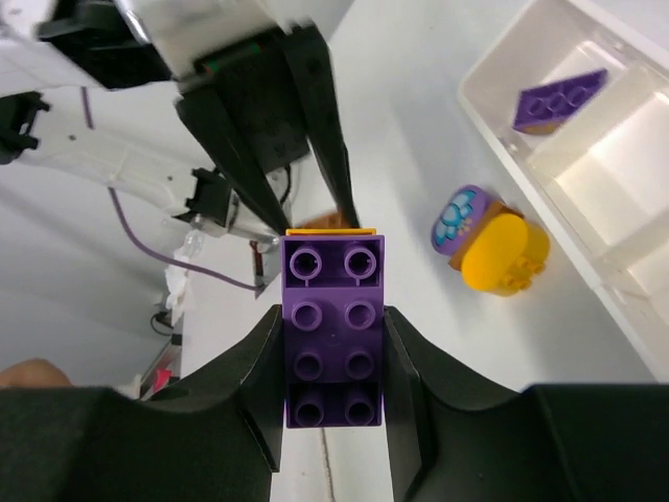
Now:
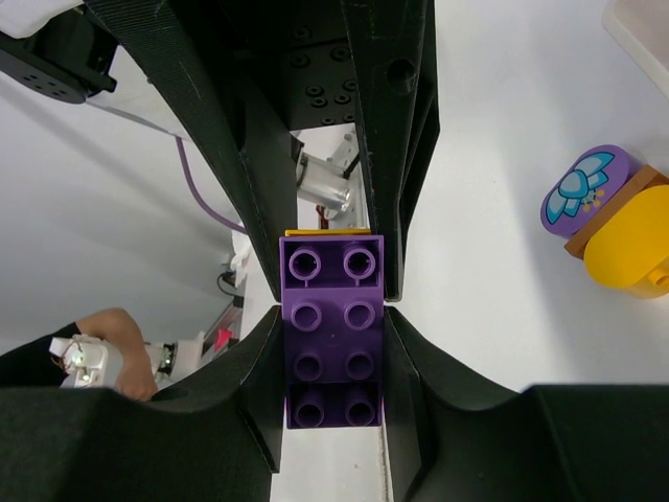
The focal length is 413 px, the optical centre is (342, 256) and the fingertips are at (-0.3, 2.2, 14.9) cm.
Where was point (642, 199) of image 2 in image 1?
[495, 223]
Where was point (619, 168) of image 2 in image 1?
[479, 202]
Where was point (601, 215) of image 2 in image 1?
[470, 237]
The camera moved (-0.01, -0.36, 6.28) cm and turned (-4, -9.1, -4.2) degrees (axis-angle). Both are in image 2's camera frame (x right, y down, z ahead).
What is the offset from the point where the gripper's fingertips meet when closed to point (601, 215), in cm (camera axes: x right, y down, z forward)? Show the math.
Match in image 1: (470, 237)
Lens distortion: small
Without the rotation = (470, 237) rotated by (4, 9.1, 4.2) degrees = (549, 218)
Shift in x = 549 - 601 = -52 px
Pixels from centre = 549 - 342 = 207 px
Depth = (focal length * move right - pixels from centre * move ahead) / shift = (413 * (-0.01) - 207 * 6.28) / (-52) = (-4.13 - 1299.96) / (-52) = -1304.09 / (-52) = 25.1 cm
Right of the camera ≈ 16.0 cm
Down from the camera ≈ -2.5 cm
From the fingertips = (right, down, depth) - fingertips = (16.0, -2.5, 25.1) - (-0.3, 2.2, 14.9) = (16.3, -4.7, 10.2) cm
Between the fingers? no
